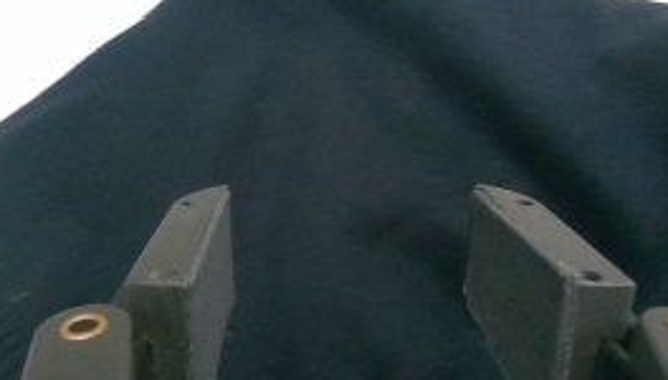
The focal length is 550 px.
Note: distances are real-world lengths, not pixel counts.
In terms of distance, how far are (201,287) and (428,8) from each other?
6.72 inches

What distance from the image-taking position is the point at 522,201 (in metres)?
0.103

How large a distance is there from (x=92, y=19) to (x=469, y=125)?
0.704 ft

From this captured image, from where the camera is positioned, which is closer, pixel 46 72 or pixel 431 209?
pixel 431 209

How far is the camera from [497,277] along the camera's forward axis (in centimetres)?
9.6

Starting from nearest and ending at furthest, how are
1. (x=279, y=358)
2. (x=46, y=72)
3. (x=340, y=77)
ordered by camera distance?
(x=279, y=358) < (x=340, y=77) < (x=46, y=72)

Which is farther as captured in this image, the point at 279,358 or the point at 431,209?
the point at 431,209

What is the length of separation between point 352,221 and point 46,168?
0.350 feet

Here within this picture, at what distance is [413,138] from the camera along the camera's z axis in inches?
7.68

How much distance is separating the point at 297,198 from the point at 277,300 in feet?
0.120

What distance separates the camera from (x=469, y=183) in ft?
0.598

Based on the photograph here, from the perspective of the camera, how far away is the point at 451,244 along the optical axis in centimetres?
17.1

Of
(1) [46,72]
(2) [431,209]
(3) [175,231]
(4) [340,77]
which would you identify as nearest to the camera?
(3) [175,231]

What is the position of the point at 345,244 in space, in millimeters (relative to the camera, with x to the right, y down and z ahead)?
(3, 17, 171)

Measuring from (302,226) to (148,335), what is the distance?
0.104 m

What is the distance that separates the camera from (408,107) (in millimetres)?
203

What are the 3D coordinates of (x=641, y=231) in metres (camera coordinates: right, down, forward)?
(0.087, 0.012, 0.161)

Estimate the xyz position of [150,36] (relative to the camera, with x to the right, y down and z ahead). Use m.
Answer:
(-0.077, -0.064, 0.225)

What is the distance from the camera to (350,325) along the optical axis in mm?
152

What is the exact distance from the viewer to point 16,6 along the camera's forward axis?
297mm

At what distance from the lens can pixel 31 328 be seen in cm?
14.6

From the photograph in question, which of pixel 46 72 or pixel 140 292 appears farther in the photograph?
pixel 46 72

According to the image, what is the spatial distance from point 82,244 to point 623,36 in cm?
19.7
